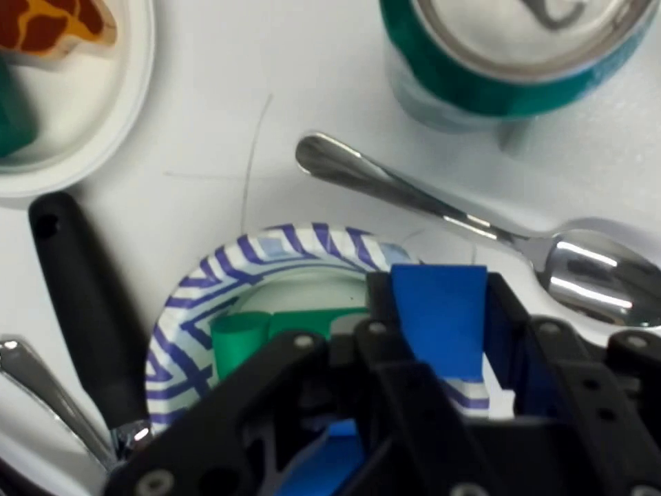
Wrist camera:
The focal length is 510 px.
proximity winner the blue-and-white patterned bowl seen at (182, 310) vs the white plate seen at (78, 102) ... The blue-and-white patterned bowl.
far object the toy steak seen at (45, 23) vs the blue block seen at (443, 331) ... The toy steak.
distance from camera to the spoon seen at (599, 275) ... 8.4 inches.
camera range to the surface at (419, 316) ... 6.1 inches.
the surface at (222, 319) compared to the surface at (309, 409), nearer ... The surface at (309, 409).
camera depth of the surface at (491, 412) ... 9.6 inches.
